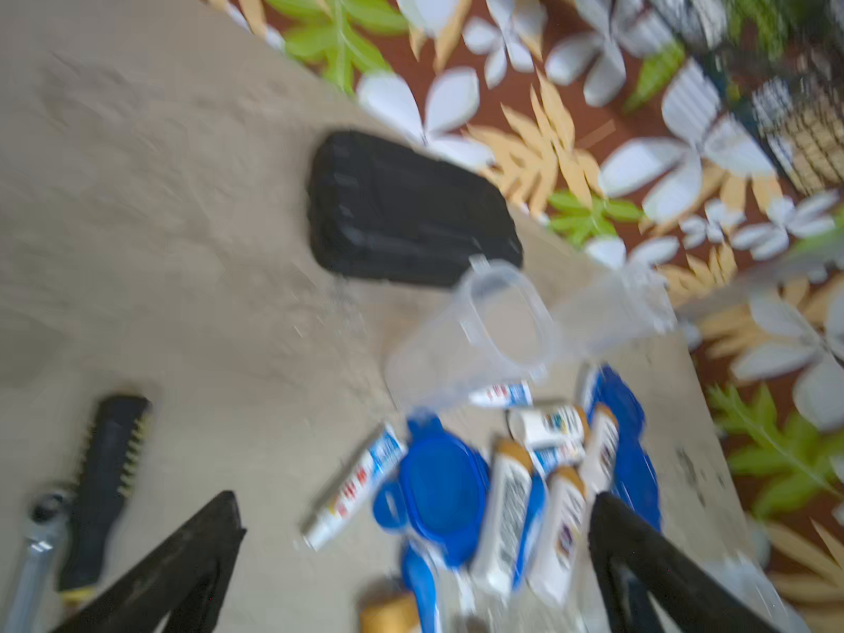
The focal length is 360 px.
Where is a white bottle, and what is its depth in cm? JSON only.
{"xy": [497, 552], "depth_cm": 29.3}
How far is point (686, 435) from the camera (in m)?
0.61
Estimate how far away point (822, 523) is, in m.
0.57
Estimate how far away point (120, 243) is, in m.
0.26
